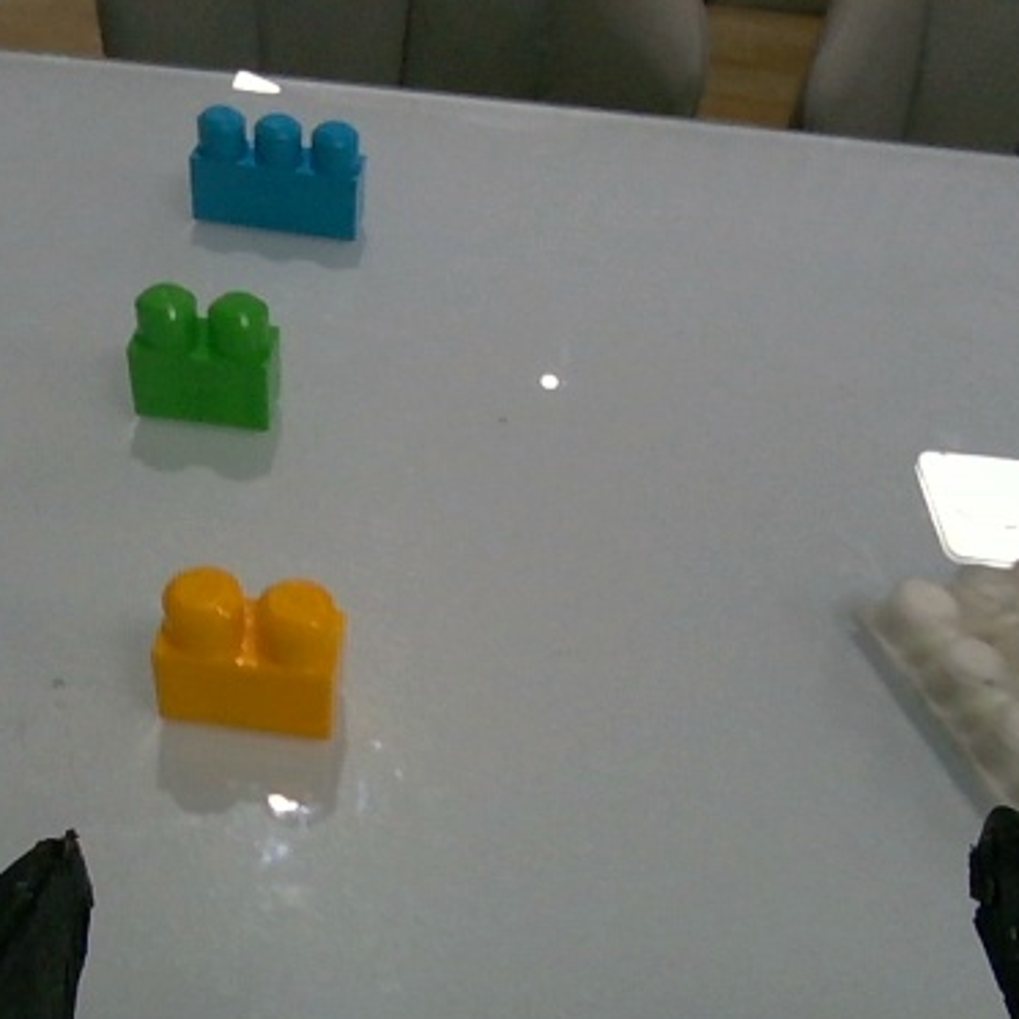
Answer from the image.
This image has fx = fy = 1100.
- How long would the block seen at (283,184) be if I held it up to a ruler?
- 99 millimetres
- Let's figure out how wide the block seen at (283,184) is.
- 63 millimetres
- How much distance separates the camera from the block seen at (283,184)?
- 621 millimetres
